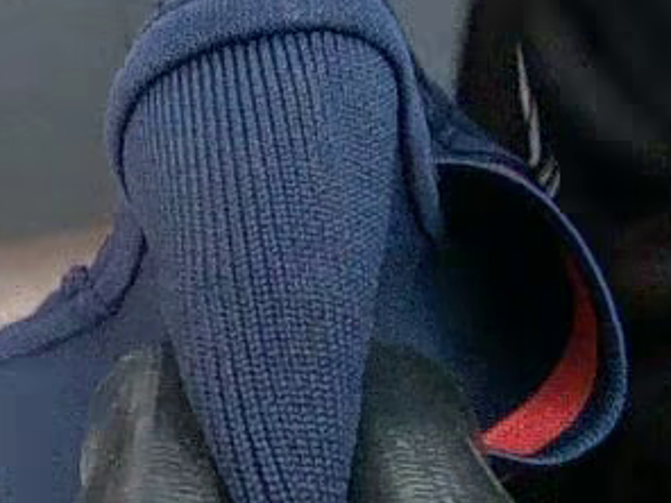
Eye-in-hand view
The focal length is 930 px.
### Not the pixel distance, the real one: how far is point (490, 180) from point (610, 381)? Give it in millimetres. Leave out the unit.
27

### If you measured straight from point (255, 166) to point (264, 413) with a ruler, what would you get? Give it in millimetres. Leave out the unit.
19

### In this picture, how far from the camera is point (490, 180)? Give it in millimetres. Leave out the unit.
110

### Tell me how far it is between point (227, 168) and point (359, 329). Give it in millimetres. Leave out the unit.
16

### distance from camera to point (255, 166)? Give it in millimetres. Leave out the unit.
72

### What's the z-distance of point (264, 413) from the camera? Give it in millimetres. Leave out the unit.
66

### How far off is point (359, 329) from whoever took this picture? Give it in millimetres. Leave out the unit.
72

